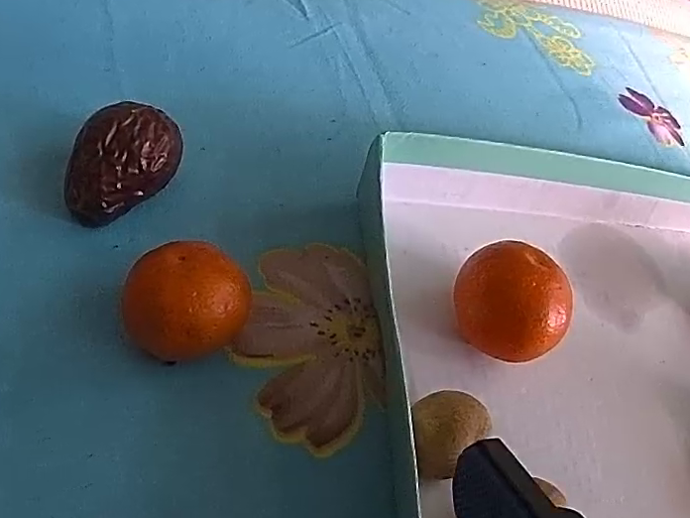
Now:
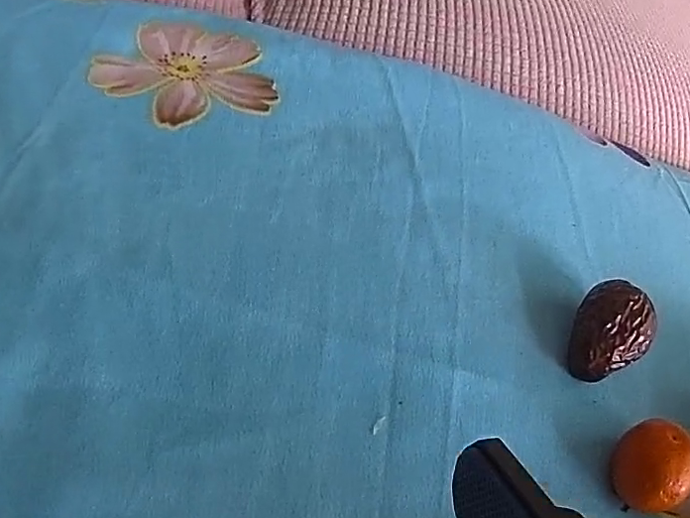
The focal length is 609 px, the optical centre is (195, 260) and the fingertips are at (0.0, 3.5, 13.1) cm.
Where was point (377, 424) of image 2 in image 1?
out of view
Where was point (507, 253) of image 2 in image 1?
[5, 123]
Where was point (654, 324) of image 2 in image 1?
[173, 137]
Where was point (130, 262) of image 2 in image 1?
out of view
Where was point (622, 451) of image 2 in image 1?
[129, 293]
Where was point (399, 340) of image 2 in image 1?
out of view
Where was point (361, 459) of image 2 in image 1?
out of view
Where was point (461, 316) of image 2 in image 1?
out of view
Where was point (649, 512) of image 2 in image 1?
[206, 361]
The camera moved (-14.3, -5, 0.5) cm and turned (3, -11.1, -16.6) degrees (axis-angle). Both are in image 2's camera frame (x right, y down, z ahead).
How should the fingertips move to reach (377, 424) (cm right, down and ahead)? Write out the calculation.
Same point in image 1: out of view, so can't triangulate
Depth ≈ 18.5 cm
Right of the camera ≈ 5.8 cm
Down from the camera ≈ 5.3 cm
From the fingertips = (right, down, depth) - fingertips = (5.8, 5.3, 18.5) - (0.0, 3.5, 13.1) = (5.8, 1.8, 5.4) cm
Between the fingers? no
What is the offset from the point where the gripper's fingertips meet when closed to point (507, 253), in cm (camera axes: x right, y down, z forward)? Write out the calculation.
Same point in image 1: (5, 123)
Lens distortion: too large to triangulate
Depth ≈ 23.1 cm
Right of the camera ≈ 13.0 cm
Down from the camera ≈ -0.3 cm
From the fingertips = (right, down, depth) - fingertips = (13.0, -0.3, 23.1) - (0.0, 3.5, 13.1) = (13.0, -3.8, 10.0) cm
Between the fingers? no
